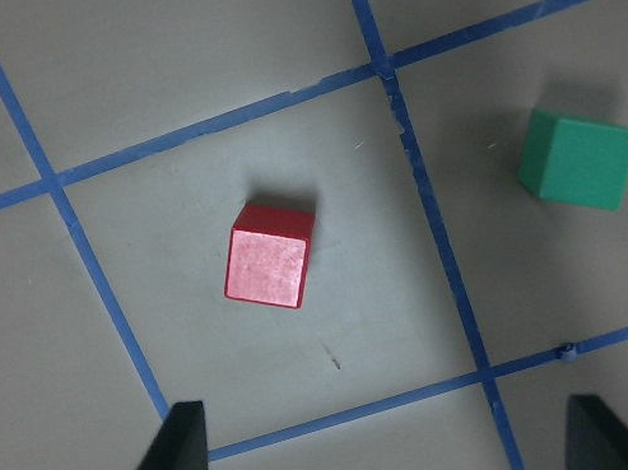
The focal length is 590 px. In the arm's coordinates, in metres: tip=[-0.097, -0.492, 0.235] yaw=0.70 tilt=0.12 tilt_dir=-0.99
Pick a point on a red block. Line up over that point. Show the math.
Red block: pixel (269, 254)
Going straight down, the gripper lands at: (361, 197)
Gap right in the image ≈ -0.058 m
Gap up in the image ≈ -0.022 m
Image right, in the arm's axes = (cos(yaw), sin(yaw)) = (cos(0.70), sin(0.70)) = (0.765, 0.644)
Image up, in the arm's axes = (-sin(yaw), cos(yaw)) = (-0.644, 0.765)
Move = gap right · image right + gap up · image up = -0.058 · (0.765, 0.644) + (-0.022) · (-0.644, 0.765) = (-0.030, -0.054) m
New position = tip + move = (-0.097, -0.492) + (-0.030, -0.054) = (-0.127, -0.546) m
Distance to move = √((-0.030)² + (-0.054)²) = 0.062 m
Lined up to begin with (within 0.02 m)? 0.062 ≥ 0.02, so no
